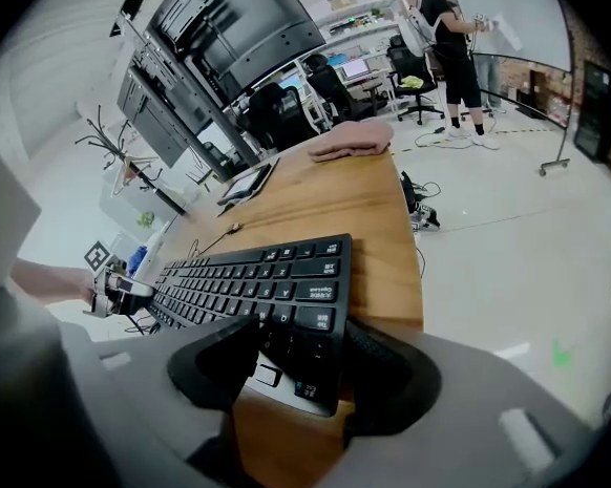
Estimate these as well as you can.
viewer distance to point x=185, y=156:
64 in
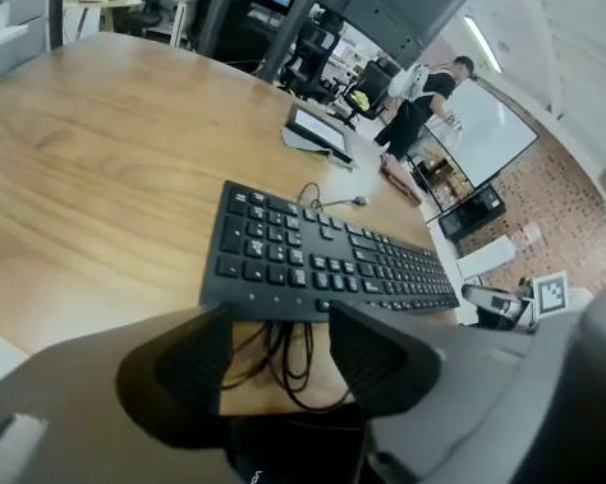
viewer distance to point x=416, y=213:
18 in
